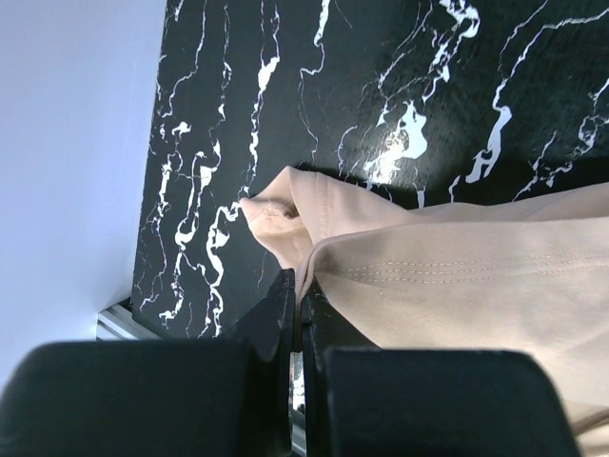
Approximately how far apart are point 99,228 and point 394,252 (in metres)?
0.348

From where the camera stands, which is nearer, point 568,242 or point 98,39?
point 568,242

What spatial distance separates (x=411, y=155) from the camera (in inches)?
10.53

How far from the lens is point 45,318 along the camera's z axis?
0.399 m

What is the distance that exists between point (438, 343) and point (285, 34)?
24.4 cm

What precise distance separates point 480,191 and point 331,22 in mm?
160

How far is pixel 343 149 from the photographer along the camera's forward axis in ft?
0.941

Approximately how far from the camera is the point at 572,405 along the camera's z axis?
10.03 inches

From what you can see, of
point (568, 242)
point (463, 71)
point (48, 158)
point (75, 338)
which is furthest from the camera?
point (75, 338)

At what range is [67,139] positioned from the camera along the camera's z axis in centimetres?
32.7

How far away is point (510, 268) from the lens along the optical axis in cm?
20.9

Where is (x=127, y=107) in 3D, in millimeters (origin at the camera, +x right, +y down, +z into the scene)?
(-173, -122, 359)

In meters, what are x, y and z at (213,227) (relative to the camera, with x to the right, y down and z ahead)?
(-0.089, -0.005, 0.360)

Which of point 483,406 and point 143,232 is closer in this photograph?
point 483,406

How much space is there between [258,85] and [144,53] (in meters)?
0.125

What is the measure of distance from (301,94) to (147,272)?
0.266 m

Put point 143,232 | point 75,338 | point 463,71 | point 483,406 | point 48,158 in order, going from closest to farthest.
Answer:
point 483,406 < point 463,71 < point 48,158 < point 143,232 < point 75,338

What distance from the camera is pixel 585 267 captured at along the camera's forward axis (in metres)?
0.207

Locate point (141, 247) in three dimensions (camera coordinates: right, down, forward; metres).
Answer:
(-0.182, 0.017, 0.409)

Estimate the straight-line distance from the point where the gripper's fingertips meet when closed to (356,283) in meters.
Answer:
0.040

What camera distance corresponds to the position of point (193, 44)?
12.48 inches

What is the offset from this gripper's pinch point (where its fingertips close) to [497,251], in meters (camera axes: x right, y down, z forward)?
(0.108, -0.008, 0.055)

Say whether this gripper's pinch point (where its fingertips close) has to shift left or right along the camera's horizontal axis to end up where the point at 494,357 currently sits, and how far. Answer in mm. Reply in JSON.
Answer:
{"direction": "right", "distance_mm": 20}

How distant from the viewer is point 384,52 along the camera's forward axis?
0.842 ft

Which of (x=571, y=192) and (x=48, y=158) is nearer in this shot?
(x=571, y=192)

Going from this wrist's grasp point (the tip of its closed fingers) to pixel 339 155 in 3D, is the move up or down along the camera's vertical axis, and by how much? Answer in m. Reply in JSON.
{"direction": "up", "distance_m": 0.079}

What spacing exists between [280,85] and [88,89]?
0.174 m
